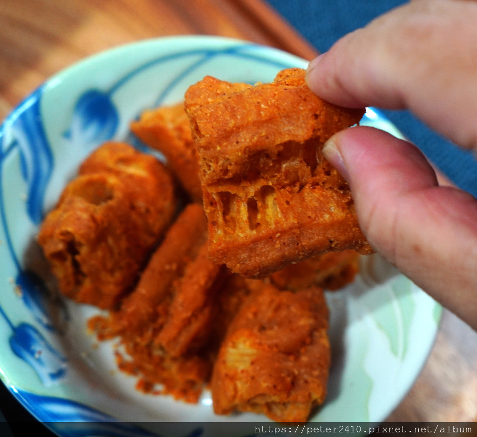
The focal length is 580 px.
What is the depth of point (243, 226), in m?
0.127
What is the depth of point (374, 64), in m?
0.114
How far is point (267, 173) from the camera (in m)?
0.127
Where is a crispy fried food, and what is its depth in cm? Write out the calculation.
Pixel: (271, 173)
Opposite edges: (243, 84), (298, 260)
Size in the image = √((298 − 243)² + (260 − 84)²) = 184 px
Actual size ≈ 4.0 cm
Depth = focal length × actual size ÷ size in the image = 580 × 4.0 ÷ 184 = 12.6 cm
